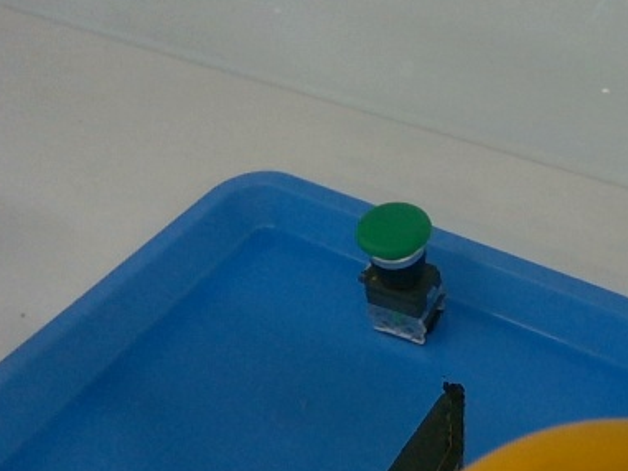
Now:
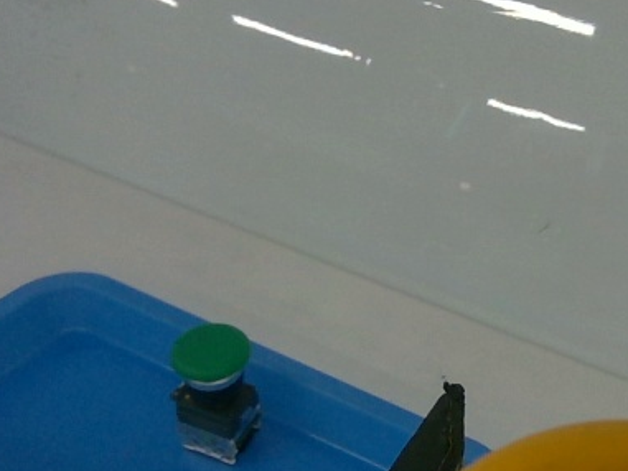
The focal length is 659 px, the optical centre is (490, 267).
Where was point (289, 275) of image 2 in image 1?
[455, 164]
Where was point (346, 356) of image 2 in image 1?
[521, 238]
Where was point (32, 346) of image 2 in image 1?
[231, 243]
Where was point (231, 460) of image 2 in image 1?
[420, 340]
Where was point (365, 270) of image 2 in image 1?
[530, 153]
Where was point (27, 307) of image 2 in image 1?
[223, 206]
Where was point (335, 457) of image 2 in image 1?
[520, 335]
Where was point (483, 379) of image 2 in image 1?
out of view
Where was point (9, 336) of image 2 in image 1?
[211, 234]
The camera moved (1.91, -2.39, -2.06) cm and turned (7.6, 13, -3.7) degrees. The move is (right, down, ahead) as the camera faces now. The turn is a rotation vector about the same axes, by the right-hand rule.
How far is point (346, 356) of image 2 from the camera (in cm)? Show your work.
Match in image 1: (521, 238)
Lens distortion: small
With the camera's turn undone = (521, 238) rotated by (-7.6, -13, 3.7) degrees = (369, 323)
Parallax in y = 323 − 356 = -33 px
Pixels from centre = 323 − 267 = 56 px
Depth = (focal length × move down − pixels from centre × move ahead) / parallax = (659 × (-2.39) − 56 × (-2.06)) / (-33) = (-1575.01 − (-115.36)) / (-33) = -1459.65 / (-33) = 44.2 cm
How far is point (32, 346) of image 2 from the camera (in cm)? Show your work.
Match in image 1: (231, 243)
Lens distortion: small
With the camera's turn undone = (231, 243) rotated by (-7.6, -13, 3.7) degrees = (36, 309)
Parallax in y = 309 − 346 = -37 px
Pixels from centre = 309 − 267 = 42 px
Depth = (focal length × move down − pixels from centre × move ahead) / parallax = (659 × (-2.39) − 42 × (-2.06)) / (-37) = (-1575.01 − (-86.52)) / (-37) = -1488.49 / (-37) = 40.2 cm
